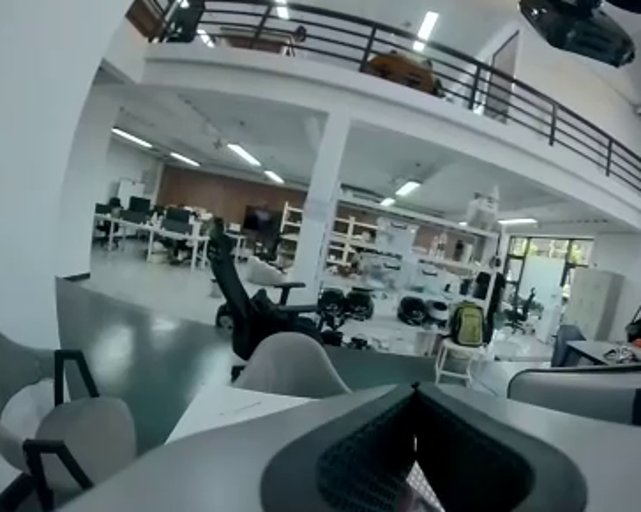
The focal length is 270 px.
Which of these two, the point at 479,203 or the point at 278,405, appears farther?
the point at 479,203

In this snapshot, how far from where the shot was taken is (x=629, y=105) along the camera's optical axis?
2268mm

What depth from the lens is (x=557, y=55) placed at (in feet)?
8.100

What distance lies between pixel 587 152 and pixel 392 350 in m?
4.117

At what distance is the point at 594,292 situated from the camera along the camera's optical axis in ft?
10.314

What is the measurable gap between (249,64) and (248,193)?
480.6cm

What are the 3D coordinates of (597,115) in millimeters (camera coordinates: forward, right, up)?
(2441, 4239, 2389)

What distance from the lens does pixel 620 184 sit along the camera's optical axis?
2.414 metres

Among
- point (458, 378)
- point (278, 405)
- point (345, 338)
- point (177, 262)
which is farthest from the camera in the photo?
point (177, 262)

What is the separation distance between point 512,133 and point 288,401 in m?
3.325

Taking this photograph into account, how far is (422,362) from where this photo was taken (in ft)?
8.978

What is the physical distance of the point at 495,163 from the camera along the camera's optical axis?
247.7cm

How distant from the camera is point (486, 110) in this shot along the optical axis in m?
2.710

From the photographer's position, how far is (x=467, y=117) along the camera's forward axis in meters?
2.383

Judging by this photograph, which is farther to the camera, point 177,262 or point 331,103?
point 177,262

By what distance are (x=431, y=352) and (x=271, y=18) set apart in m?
4.581

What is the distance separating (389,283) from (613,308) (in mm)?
4476

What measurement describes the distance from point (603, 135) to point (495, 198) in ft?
8.218

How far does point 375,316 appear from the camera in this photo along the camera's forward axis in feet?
10.160

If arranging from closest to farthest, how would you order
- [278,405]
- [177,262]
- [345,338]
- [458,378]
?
1. [278,405]
2. [458,378]
3. [345,338]
4. [177,262]

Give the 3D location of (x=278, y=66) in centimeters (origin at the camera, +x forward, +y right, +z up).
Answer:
(252.4, -54.9, 192.3)

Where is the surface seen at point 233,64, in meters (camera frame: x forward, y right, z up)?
(2.573, -1.032, 1.964)

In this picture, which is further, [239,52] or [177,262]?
[177,262]
